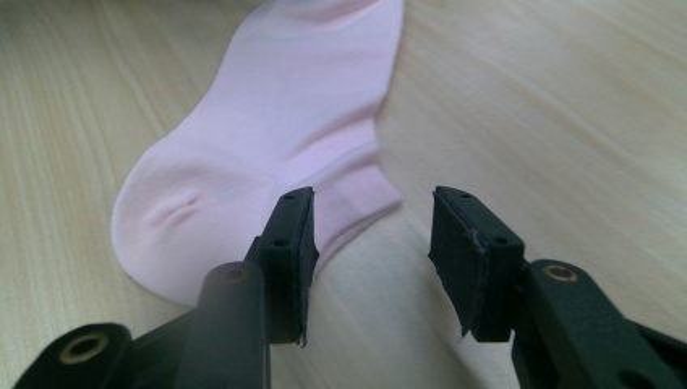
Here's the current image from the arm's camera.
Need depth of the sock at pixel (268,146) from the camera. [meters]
0.14 meters
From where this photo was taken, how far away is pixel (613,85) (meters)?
0.15 meters
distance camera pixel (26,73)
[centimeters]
18 centimeters
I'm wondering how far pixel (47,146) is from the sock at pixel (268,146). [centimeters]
10 centimeters
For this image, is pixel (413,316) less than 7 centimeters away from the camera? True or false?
false
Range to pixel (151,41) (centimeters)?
18 centimeters
